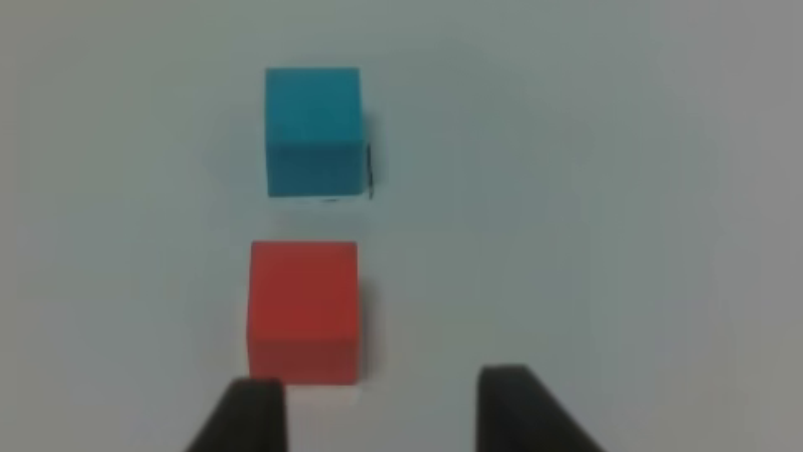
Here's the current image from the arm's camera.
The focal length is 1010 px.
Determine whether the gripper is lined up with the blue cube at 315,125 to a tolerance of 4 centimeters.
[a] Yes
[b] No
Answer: b
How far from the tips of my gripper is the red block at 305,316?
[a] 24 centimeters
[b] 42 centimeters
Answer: a
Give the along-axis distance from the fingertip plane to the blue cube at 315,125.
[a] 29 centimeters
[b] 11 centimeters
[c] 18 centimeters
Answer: a
